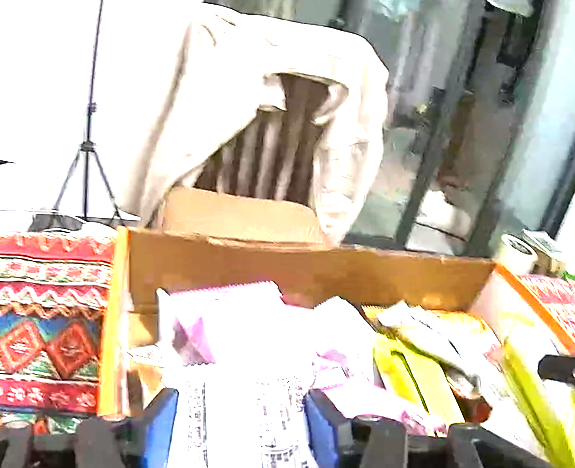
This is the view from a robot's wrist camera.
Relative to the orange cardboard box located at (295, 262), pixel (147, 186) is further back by 68.5 centimetres.
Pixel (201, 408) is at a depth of 13.2 centimetres.
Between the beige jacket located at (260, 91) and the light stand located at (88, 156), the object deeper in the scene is the light stand.
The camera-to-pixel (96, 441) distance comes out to 7.9 centimetres.
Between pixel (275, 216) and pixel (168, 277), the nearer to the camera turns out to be pixel (168, 277).
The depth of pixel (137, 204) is 104.5 centimetres.
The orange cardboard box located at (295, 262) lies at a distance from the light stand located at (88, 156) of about 131.1 centimetres.
